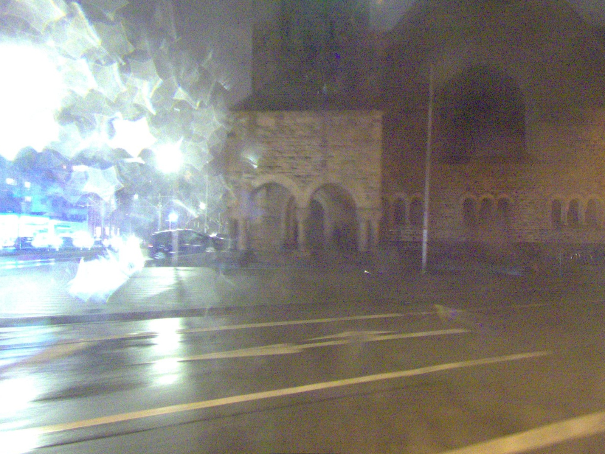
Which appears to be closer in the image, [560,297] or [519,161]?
[560,297]

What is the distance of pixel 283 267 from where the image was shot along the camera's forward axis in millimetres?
14374

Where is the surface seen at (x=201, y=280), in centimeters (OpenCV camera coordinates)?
(-293, 149, 1084)

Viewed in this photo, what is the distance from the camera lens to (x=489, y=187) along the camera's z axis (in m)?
23.2

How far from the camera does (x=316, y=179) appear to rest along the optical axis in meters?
16.6

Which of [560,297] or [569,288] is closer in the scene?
[560,297]

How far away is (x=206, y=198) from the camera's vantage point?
102ft

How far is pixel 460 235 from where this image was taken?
23.1 meters

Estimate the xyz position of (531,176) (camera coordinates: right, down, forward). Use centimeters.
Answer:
(1416, -302, 2295)

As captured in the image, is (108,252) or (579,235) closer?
(108,252)

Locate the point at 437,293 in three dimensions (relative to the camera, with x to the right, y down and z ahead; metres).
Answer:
(3.58, 1.70, 9.85)

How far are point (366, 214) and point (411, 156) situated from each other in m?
8.85

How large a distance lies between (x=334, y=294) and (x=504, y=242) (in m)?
18.0

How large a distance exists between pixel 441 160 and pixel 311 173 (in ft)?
35.4

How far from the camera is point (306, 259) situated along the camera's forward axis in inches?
608

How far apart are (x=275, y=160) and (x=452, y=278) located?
29.3ft

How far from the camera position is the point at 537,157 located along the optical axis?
22995mm

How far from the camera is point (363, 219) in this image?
653 inches

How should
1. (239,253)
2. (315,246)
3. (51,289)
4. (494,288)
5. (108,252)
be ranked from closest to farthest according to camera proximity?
1. (51,289)
2. (494,288)
3. (239,253)
4. (108,252)
5. (315,246)

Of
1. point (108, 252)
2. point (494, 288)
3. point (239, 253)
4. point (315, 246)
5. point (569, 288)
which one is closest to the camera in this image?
point (494, 288)

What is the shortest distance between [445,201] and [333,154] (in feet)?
33.5

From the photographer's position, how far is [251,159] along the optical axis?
1684 centimetres

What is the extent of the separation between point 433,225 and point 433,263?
7714mm
